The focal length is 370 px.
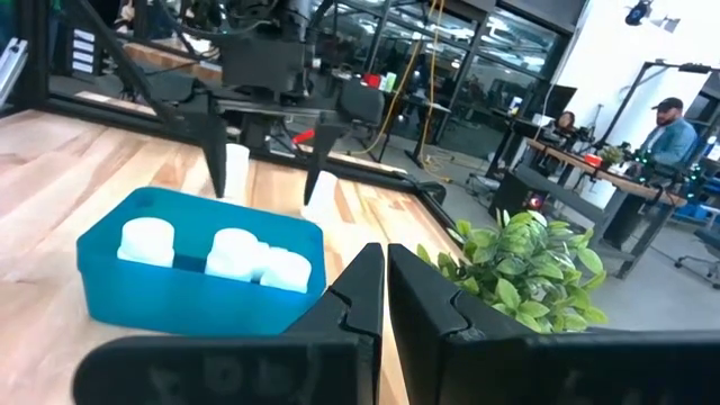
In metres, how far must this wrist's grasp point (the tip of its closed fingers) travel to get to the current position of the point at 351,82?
0.227

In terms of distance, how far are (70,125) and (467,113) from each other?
4.570 metres

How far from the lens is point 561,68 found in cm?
462.6

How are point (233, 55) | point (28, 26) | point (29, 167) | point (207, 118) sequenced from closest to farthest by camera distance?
1. point (233, 55)
2. point (207, 118)
3. point (29, 167)
4. point (28, 26)

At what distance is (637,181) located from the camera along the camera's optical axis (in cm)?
284.5

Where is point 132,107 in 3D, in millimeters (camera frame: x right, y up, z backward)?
(-446, 181, -716)

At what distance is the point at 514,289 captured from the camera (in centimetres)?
30.2

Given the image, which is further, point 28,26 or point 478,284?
point 28,26

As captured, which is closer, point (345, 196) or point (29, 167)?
point (29, 167)

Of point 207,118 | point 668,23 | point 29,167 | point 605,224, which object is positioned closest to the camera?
point 207,118

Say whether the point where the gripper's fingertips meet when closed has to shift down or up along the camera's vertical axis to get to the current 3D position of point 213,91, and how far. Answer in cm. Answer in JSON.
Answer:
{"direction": "up", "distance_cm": 10.8}

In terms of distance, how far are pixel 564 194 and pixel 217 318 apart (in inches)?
133.80

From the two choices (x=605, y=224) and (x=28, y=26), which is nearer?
(x=28, y=26)

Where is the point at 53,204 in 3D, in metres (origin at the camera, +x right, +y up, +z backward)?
(-0.332, -0.006, -0.394)

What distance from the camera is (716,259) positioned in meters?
3.989

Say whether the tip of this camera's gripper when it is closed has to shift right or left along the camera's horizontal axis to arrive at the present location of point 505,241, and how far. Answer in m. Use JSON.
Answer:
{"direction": "right", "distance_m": 0.119}

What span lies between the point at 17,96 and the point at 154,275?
563 millimetres

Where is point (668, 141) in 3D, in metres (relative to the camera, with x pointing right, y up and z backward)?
(2.409, 0.448, -2.795)

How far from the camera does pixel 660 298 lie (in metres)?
2.982

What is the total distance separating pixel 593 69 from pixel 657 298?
2809mm

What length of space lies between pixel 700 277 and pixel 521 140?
95.75 inches

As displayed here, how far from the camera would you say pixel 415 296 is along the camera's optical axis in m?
0.074

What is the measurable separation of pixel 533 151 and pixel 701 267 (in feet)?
7.692

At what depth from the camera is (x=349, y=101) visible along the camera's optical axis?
303mm

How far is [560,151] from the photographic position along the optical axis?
10.683 feet

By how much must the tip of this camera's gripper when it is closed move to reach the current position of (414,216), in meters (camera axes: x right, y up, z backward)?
(0.097, -0.014, -0.586)

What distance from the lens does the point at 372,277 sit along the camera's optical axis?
0.081 m
